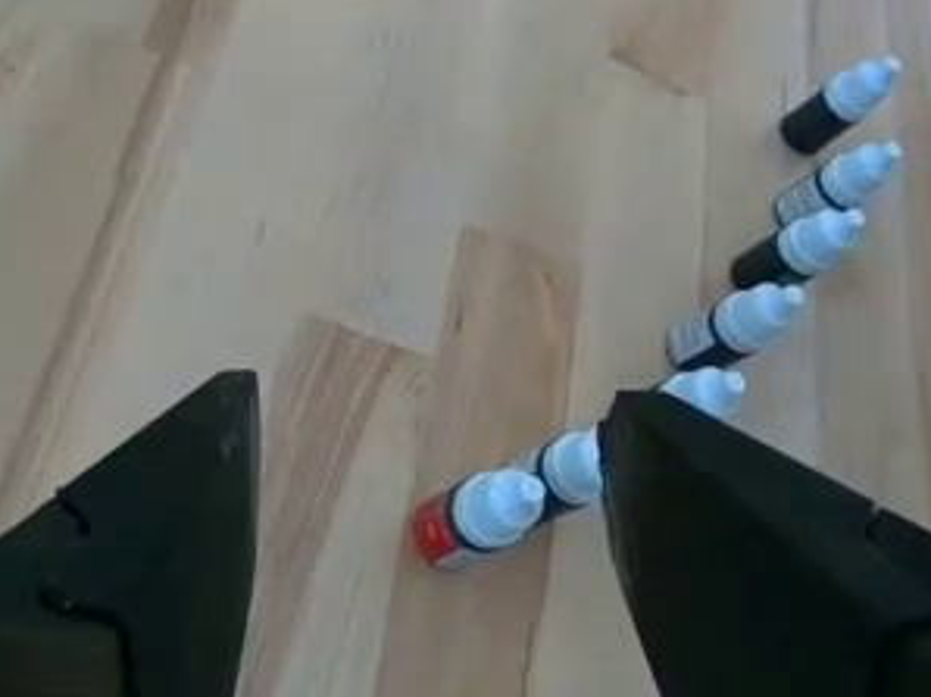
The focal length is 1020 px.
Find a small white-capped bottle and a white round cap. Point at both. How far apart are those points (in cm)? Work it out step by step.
Small white-capped bottle: pixel (857, 89), depth: about 35.8 cm
White round cap: pixel (498, 504), depth: about 23.6 cm
Gap in the image plane: about 18.7 cm
Depth gap = 35.8 - 23.6 = 12.2 cm
Total distance = sqrt(gap in the image plane^2 + depth gap^2) = sqrt(18.7^2 + 12.2^2) = 22.3 cm
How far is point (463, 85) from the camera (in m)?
0.340
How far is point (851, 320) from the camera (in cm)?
35.4
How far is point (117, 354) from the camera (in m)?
0.259
